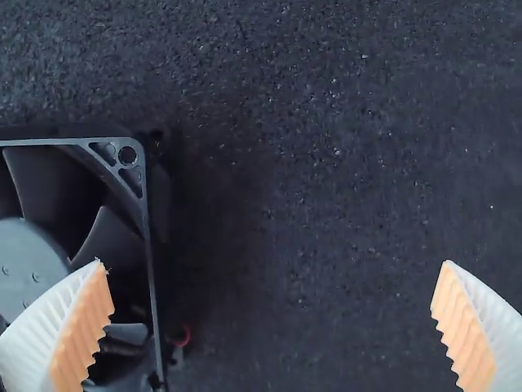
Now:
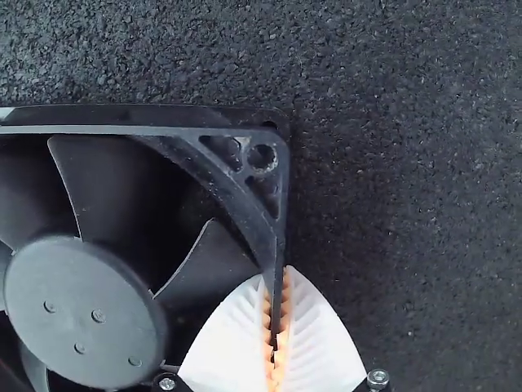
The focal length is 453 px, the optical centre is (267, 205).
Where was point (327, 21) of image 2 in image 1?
[200, 48]
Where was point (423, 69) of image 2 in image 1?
[279, 77]
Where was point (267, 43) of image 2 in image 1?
[157, 70]
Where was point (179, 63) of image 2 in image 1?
[96, 90]
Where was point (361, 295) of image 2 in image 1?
[248, 266]
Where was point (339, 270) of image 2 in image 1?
[226, 245]
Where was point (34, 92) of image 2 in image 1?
[0, 116]
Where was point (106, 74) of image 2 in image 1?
[48, 101]
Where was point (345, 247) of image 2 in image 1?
[228, 225]
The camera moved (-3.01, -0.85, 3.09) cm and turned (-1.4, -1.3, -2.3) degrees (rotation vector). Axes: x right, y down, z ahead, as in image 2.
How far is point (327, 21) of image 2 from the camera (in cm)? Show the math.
In image 1: (200, 48)
Lens distortion: too large to triangulate
Depth ≈ 9.8 cm
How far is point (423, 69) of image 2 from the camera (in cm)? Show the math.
In image 1: (279, 77)
Lens distortion: too large to triangulate
Depth ≈ 10.0 cm
